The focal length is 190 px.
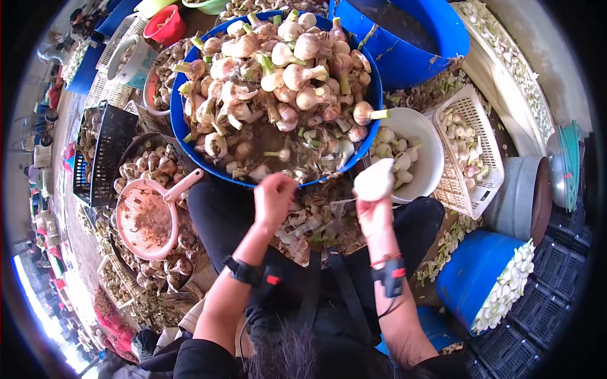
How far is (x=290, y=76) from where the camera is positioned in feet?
1.17

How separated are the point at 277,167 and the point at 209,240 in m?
0.26

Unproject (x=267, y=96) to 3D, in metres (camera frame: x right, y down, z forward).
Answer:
(-0.079, -0.198, 0.412)

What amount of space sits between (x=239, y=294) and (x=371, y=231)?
0.898 feet

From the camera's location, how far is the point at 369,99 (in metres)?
0.49

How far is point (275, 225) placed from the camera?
34.3cm

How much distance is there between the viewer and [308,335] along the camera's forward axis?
27.5cm

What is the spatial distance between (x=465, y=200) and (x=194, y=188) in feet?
3.31

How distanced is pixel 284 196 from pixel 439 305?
1514 mm

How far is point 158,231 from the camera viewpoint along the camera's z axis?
0.47 metres

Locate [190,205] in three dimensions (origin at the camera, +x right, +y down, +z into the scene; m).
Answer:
(-0.270, 0.055, 0.412)

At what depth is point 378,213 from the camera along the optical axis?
1.192ft

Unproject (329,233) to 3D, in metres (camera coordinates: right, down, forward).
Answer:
(0.087, 0.161, 0.597)

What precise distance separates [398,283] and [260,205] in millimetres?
289

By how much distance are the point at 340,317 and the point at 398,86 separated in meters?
0.94

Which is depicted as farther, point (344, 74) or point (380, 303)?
point (344, 74)

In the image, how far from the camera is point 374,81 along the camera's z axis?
1.490ft

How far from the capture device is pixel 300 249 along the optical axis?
0.58 m

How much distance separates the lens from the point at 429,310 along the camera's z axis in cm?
97.5
